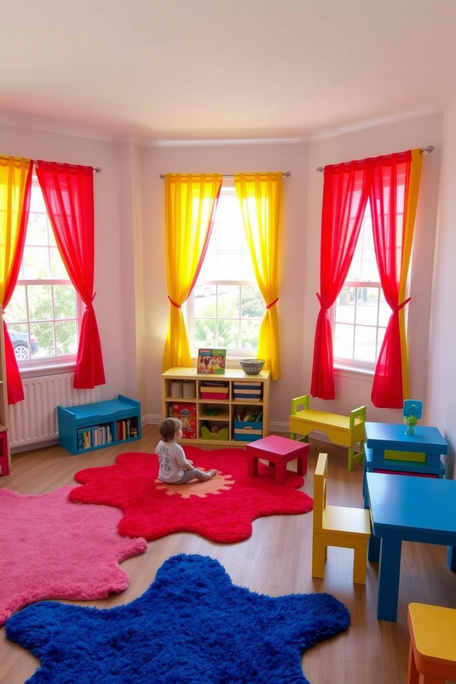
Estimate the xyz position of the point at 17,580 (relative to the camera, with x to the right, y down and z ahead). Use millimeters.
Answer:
(-1056, 1199, 2545)

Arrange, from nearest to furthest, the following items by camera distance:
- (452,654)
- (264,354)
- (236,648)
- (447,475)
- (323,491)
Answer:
(452,654), (236,648), (323,491), (447,475), (264,354)

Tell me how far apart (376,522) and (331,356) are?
2453 millimetres

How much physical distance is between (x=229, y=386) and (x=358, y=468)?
1281 mm

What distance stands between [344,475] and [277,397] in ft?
3.86

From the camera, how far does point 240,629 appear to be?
220 cm

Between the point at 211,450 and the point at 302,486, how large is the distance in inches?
40.3

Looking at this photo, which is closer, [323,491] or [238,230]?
[323,491]

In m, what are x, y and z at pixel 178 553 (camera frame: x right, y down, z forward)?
(-0.27, 1.17, 2.80)

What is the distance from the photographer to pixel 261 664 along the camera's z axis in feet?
6.56

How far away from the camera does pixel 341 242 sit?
14.2 ft

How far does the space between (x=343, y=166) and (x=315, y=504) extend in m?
2.93

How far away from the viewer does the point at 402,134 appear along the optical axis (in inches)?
157

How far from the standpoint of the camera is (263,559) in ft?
9.06

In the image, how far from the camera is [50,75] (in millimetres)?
3236

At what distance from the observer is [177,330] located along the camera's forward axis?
4.91 metres

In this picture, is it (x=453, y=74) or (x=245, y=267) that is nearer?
(x=453, y=74)

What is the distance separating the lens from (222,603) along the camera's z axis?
238 centimetres

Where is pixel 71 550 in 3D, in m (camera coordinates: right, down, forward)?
(-0.87, 1.17, 2.83)

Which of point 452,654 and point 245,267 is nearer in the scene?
point 452,654

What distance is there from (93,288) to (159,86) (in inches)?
75.5

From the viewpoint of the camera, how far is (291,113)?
3.96 meters

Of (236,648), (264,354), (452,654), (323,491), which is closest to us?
(452,654)
